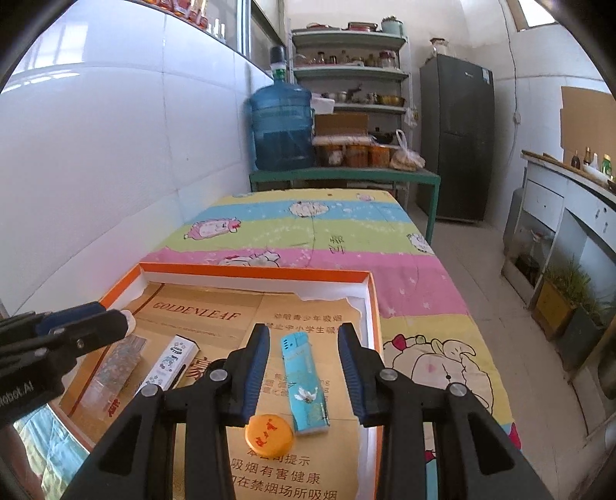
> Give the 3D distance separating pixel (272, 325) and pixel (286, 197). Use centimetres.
roughly 45.1 cm
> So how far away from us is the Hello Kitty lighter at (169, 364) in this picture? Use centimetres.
roughly 15.8 cm
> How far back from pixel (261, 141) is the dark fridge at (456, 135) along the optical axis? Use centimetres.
roughly 46.5 cm
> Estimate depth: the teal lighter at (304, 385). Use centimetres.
roughly 14.7 cm
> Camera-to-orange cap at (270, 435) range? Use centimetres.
roughly 11.7 cm
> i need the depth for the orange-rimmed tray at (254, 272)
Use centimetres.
roughly 24.8 cm
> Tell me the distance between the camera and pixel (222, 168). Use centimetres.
roughly 68.9 cm
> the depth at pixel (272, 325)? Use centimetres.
roughly 21.3 cm
